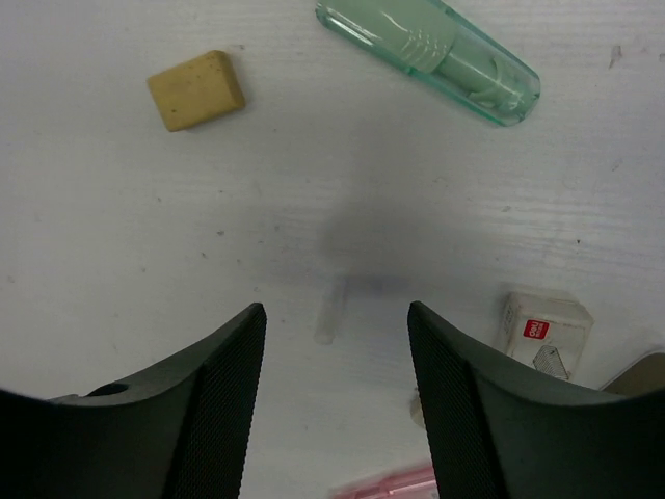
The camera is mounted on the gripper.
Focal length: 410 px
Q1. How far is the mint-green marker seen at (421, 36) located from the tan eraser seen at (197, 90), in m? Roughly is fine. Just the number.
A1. 0.09

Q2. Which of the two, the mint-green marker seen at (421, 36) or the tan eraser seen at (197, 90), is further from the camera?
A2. tan eraser

